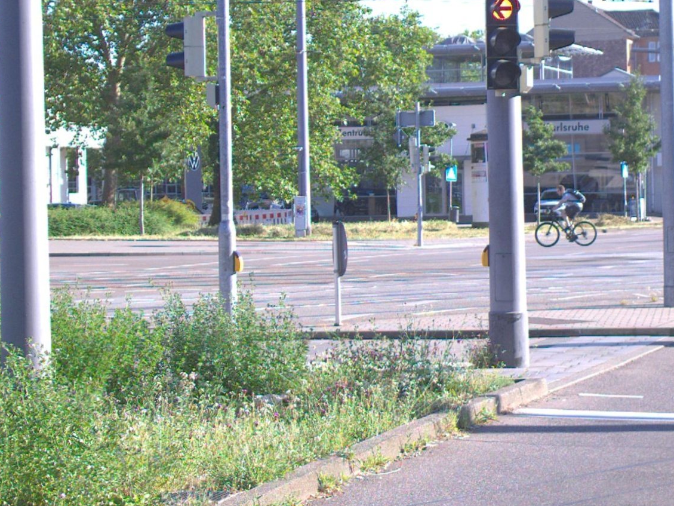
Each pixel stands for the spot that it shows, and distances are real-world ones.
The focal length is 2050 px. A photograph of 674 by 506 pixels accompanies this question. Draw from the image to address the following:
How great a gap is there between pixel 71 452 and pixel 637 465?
3637 millimetres

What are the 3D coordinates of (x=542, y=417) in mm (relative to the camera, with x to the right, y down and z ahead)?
(1377, 1091, 13727)

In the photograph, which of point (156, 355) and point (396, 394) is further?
point (156, 355)

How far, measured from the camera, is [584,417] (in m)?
13.8

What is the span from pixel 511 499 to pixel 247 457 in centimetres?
133

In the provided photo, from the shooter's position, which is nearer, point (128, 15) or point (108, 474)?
point (108, 474)

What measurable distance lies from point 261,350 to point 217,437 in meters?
3.03

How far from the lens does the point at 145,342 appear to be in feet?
44.1

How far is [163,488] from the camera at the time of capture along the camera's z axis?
9.39m

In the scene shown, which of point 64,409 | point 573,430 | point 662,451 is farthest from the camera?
point 573,430

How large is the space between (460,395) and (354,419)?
2159 mm

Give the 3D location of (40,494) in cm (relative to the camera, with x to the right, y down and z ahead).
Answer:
(-130, 106, 902)

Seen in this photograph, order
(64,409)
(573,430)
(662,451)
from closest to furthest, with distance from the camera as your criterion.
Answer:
(64,409) < (662,451) < (573,430)

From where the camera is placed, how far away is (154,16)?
7971cm

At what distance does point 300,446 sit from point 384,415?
4.40ft

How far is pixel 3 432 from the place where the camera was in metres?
8.89

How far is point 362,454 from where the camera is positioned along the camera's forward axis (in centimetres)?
1079

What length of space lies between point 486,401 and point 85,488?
16.7ft

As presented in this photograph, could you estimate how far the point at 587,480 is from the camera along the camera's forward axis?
421 inches

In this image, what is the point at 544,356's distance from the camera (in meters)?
17.3

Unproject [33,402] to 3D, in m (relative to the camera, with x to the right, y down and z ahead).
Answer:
(-1.33, 0.65, 8.98)

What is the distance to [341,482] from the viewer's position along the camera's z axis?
10031 millimetres

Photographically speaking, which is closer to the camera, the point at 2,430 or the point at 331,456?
the point at 2,430
